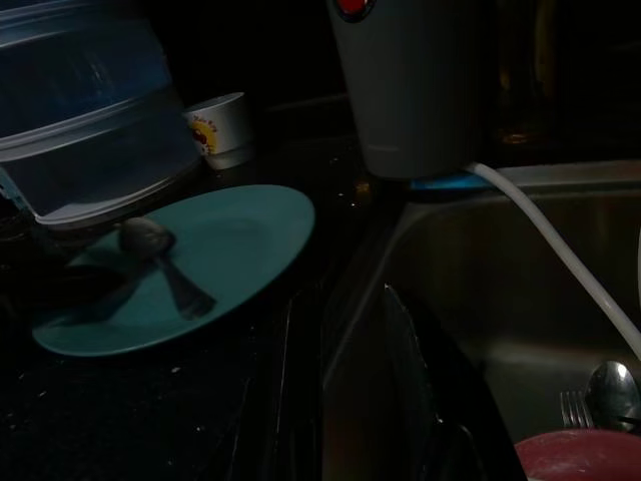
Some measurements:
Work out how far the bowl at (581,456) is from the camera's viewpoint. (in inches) 12.2
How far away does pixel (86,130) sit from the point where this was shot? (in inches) 17.9
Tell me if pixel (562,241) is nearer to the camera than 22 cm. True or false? False.
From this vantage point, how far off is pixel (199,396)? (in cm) 19.8
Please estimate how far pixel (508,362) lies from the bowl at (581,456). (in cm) 13.1
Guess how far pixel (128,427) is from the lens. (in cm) 19.0
